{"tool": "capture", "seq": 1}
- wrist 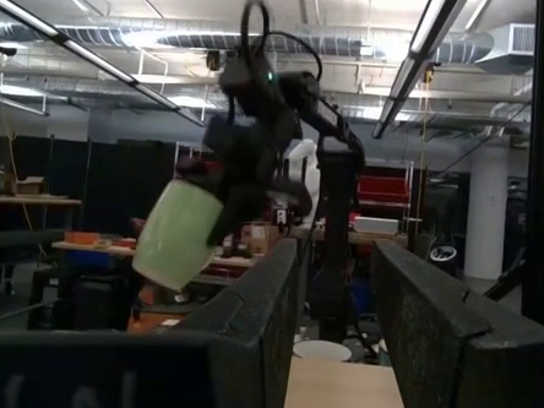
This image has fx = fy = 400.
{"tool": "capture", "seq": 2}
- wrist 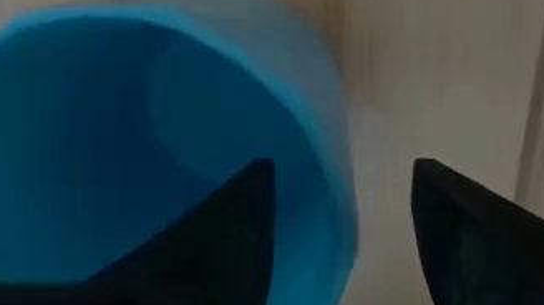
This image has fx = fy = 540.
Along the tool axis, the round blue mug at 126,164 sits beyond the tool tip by 5.4 centimetres.
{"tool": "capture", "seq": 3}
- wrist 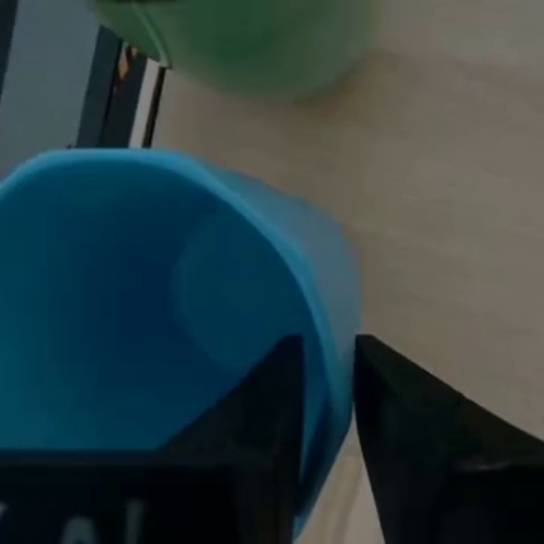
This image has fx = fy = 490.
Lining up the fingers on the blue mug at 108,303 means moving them 6.3 centimetres left and 0.0 centimetres up.
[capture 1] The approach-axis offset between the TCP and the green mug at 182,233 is 30.8 centimetres.
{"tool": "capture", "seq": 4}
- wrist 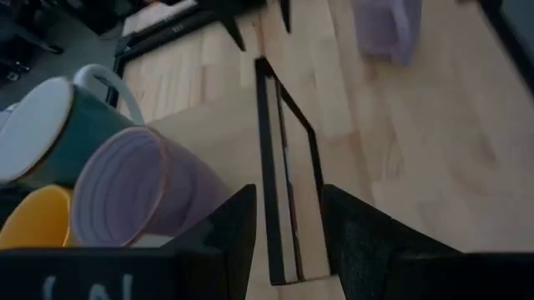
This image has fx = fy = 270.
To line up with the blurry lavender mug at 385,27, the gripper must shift right.
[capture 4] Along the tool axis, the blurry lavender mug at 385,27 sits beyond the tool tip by 30.0 centimetres.
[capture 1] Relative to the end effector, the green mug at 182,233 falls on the left.
